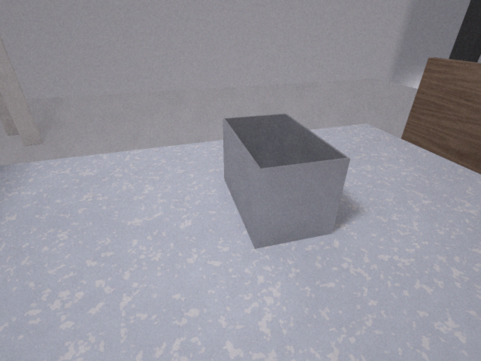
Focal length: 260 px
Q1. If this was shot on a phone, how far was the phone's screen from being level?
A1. Around 59°

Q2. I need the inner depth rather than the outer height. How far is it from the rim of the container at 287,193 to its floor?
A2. Around 9.5 centimetres

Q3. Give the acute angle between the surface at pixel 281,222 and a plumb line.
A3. Around 0°

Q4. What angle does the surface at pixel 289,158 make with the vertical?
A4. Around 0°

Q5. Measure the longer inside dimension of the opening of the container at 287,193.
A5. Around 14.9 centimetres

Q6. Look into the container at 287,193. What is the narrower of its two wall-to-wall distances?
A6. Around 9.0 centimetres

